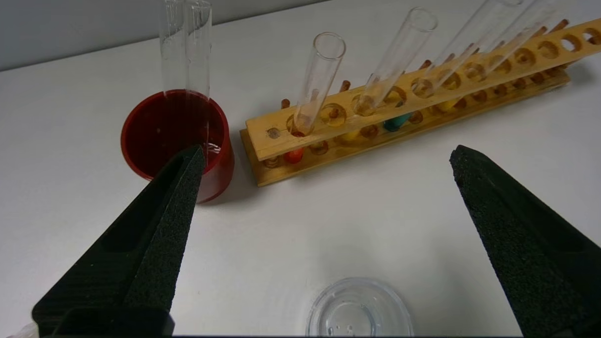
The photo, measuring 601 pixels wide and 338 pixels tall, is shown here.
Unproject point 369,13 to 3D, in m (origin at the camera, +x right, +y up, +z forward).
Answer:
(0.093, 0.208, 0.423)

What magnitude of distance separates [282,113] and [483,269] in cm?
25.8

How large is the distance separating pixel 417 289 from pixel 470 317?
5.6cm

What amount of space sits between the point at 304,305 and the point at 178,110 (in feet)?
0.69

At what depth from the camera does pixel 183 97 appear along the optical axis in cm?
26.2

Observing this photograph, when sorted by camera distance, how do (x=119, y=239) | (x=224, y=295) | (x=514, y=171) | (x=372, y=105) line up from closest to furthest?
(x=119, y=239)
(x=372, y=105)
(x=224, y=295)
(x=514, y=171)

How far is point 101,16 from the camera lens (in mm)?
335

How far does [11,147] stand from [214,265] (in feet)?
0.80

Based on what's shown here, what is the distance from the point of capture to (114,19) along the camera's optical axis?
0.34 meters

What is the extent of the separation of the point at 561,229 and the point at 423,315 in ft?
0.86

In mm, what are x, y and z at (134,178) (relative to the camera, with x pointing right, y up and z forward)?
(-170, -10, 325)

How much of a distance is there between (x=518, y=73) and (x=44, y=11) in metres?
0.47

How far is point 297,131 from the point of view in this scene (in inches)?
10.30

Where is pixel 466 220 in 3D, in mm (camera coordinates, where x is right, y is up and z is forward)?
(177, -55, 340)

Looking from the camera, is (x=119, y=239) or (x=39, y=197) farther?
(x=39, y=197)

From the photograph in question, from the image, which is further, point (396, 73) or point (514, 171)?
point (514, 171)

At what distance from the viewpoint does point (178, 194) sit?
3.81 inches

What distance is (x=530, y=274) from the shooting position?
3.11 inches

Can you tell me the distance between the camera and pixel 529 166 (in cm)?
36.9

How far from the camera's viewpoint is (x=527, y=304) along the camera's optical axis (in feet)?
0.26

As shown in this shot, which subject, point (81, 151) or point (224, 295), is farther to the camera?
point (81, 151)

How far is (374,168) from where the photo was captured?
1.148ft

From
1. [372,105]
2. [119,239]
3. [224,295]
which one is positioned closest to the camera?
[119,239]
